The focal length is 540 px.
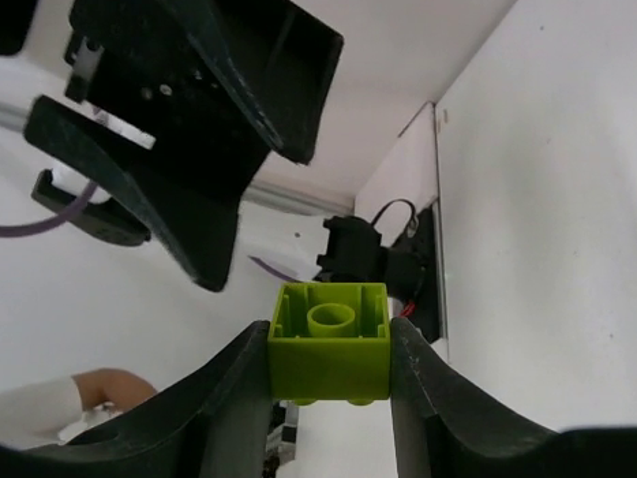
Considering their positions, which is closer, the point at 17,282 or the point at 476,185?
the point at 476,185

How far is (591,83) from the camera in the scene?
0.481m

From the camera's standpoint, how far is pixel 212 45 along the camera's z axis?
197 mm

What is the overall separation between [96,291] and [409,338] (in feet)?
3.389

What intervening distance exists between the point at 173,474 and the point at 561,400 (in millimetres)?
417

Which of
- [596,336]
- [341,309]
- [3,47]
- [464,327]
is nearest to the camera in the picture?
[341,309]

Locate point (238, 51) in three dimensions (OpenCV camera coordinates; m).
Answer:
(-0.028, -0.067, 0.196)

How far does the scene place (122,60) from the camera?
0.247 metres

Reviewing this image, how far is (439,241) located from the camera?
672mm

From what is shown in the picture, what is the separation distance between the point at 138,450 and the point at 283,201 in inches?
38.12

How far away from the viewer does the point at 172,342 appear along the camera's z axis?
1086 mm

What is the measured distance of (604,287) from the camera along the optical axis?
401 mm

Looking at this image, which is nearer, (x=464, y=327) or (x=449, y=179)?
(x=464, y=327)

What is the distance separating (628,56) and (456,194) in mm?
260

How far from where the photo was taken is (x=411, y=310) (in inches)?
26.59

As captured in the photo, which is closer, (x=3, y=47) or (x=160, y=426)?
(x=160, y=426)

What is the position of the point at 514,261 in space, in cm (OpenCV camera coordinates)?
(19.3, 2.2, 51.7)

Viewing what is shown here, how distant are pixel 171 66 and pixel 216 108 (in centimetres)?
2.6

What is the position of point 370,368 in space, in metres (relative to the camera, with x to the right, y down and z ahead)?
(0.013, 0.033, 0.136)

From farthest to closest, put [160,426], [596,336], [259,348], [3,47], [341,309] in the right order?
[596,336], [3,47], [341,309], [259,348], [160,426]

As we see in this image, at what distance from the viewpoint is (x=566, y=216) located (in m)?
0.465

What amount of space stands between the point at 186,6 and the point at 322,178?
0.815m

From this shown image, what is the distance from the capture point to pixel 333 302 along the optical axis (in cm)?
15.8
